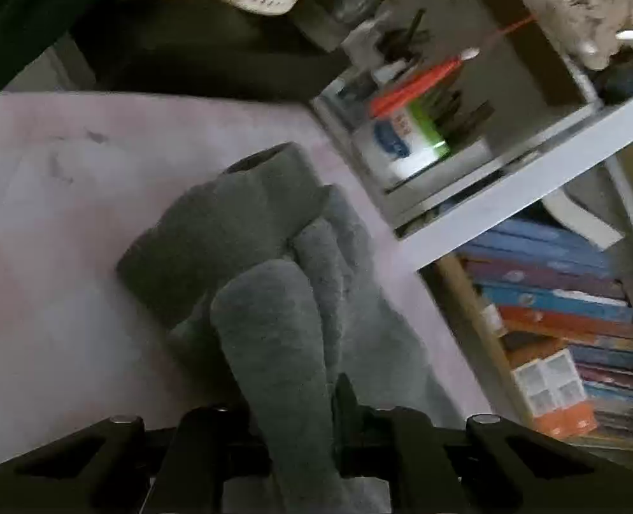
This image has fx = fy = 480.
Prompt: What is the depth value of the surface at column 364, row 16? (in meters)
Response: About 0.399 m.

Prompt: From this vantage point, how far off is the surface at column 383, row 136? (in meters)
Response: About 0.553 m.

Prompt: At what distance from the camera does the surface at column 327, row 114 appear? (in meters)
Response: About 0.565 m.

